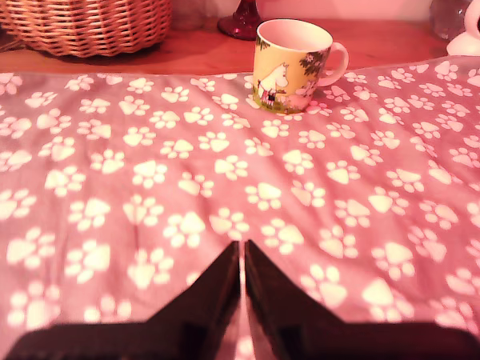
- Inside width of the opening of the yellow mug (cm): 7.6
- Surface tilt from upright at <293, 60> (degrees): 4
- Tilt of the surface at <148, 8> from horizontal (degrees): 86
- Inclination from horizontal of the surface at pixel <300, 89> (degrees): 84
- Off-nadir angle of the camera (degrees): 46
